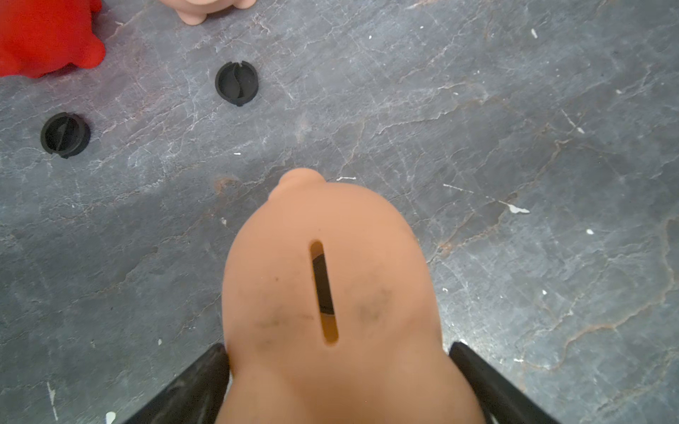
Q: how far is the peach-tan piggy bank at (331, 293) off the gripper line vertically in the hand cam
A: 2.9 cm up
